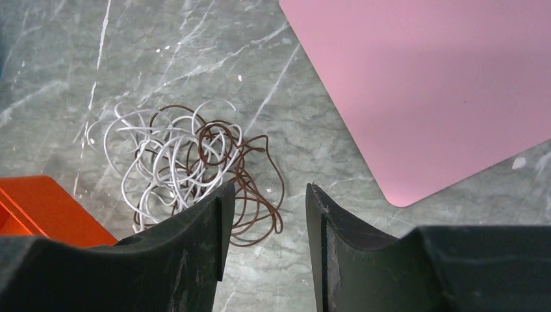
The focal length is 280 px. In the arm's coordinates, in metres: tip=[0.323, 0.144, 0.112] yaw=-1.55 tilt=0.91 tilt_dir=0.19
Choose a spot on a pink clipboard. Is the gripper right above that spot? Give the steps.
Pink clipboard: pixel (433, 67)
Spot straight below the gripper: (299, 178)
Error right in the image ≈ 0.111 m
Error up in the image ≈ 0.092 m
Image right, in the arm's axes = (cos(yaw), sin(yaw)) = (cos(-1.55), sin(-1.55)) = (0.021, -1.000)
Image up, in the arm's axes = (-sin(yaw), cos(yaw)) = (1.000, 0.021)
Move = error right * image right + error up * image up = 0.111 * (0.021, -1.000) + 0.092 * (1.000, 0.021) = (0.094, -0.109) m
Goal = tip + move = (0.323, 0.144) + (0.094, -0.109) = (0.417, 0.035) m
Length of the move = sqrt(0.094^2 + (-0.109)^2) = 0.144 m
Lined up (within 0.02 m)? 0.144 >= 0.02, so no
